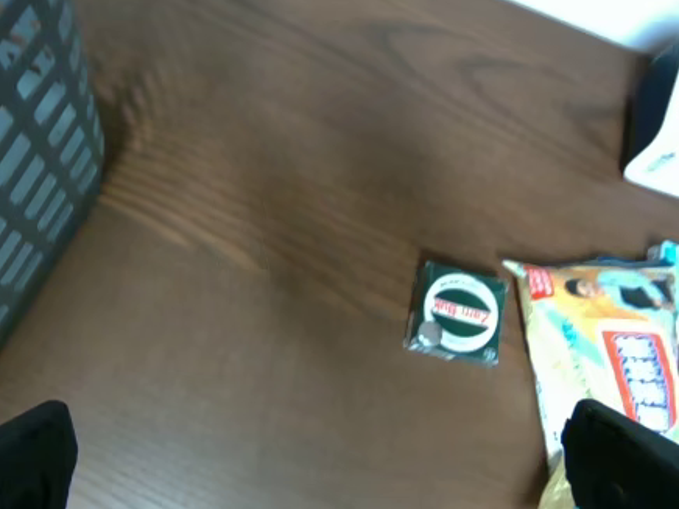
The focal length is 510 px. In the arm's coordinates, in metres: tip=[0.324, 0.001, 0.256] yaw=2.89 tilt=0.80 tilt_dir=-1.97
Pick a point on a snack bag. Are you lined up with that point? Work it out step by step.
Snack bag: pixel (597, 304)
Going straight down, the gripper lands at: (252, 426)
Gap right in the image ≈ 0.229 m
Gap up in the image ≈ 0.080 m
Image right, in the arm's axes = (cos(yaw), sin(yaw)) = (cos(2.89), sin(2.89)) = (-0.969, 0.249)
Image up, in the arm's axes = (-sin(yaw), cos(yaw)) = (-0.249, -0.969)
Move = gap right × image right + gap up × image up = 0.229 × (-0.969, 0.249) + 0.080 × (-0.249, -0.969) = (-0.242, -0.020) m
Target = tip + move = (0.324, 0.001) + (-0.242, -0.020) = (0.082, -0.019) m
Length of the move = √((-0.242)² + (-0.020)²) = 0.243 m
Lined up (within 0.02 m)? 0.243 ≥ 0.02, so no
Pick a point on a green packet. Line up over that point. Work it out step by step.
Green packet: pixel (458, 298)
Going straight down, the gripper lands at: (252, 426)
Gap right in the image ≈ 0.142 m
Gap up in the image ≈ 0.088 m
Image right, in the arm's axes = (cos(yaw), sin(yaw)) = (cos(2.89), sin(2.89)) = (-0.969, 0.249)
Image up, in the arm's axes = (-sin(yaw), cos(yaw)) = (-0.249, -0.969)
Move = gap right × image right + gap up × image up = 0.142 × (-0.969, 0.249) + 0.088 × (-0.249, -0.969) = (-0.160, -0.050) m
Target = tip + move = (0.324, 0.001) + (-0.160, -0.050) = (0.164, -0.049) m
Length of the move = √((-0.160)² + (-0.050)²) = 0.168 m
Lined up before the move (within 0.02 m)? 0.168 ≥ 0.02, so no
